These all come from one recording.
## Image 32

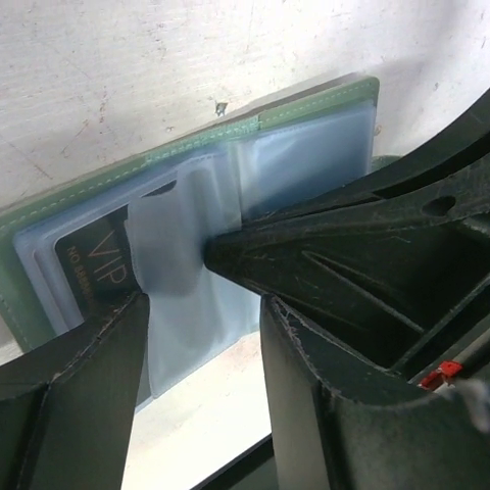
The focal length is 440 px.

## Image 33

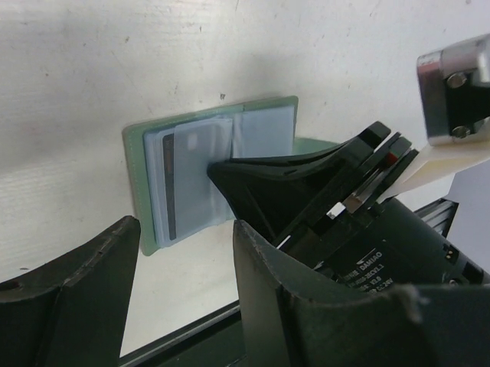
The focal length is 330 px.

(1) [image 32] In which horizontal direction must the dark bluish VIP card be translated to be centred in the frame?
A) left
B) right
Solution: B)
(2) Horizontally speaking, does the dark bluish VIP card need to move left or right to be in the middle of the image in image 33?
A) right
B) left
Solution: A)
